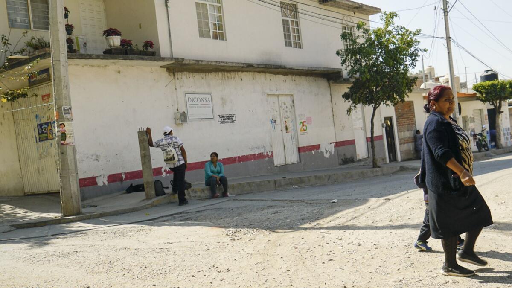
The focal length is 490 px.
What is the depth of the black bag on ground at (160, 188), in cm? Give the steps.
Opposite edges: (156, 179), (160, 196)
Real size ~ 39.5 cm
Size in pixels = sqrt((160 - 156)**2 + (196 - 179)**2) = 17 px
Depth = focal length * real size / size in pixels = 490 * 39.5 / 17 = 1138.5 cm
